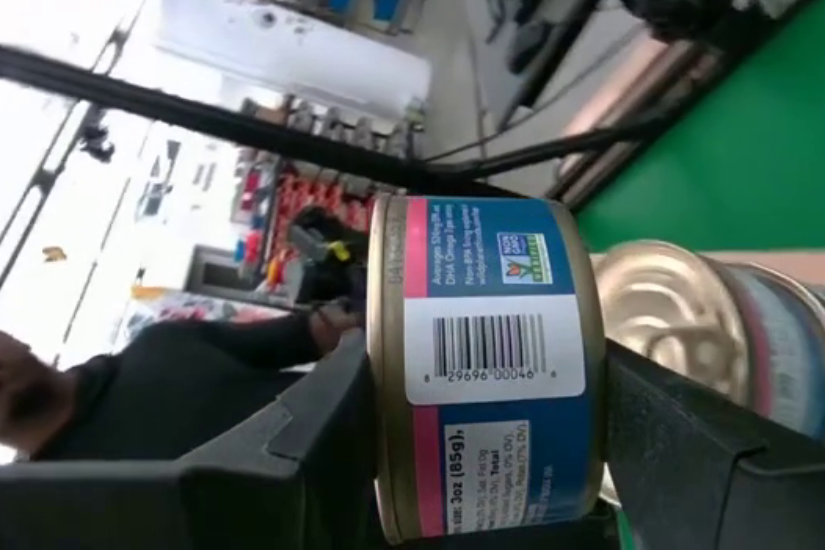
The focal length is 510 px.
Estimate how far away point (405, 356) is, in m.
0.094
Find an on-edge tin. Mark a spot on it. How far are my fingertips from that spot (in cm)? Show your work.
Where the fingertips would meet: at (483, 359), depth ≈ 10.9 cm
On-edge tin: at (485, 315), depth ≈ 9.7 cm
Ahead = object depth - fingertip depth = 9.7 - 10.9 = -1.2 cm
Right of the fingertips ≈ -0.1 cm
Down from the fingertips ≈ -1.0 cm
Total distance = sqrt(ahead^2 + right^2 + down^2) = sqrt((-1.2)^2 + (-0.1)^2 + (-1.0)^2) = 1.6 cm
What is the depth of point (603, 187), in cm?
77.5
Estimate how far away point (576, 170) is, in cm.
80.8
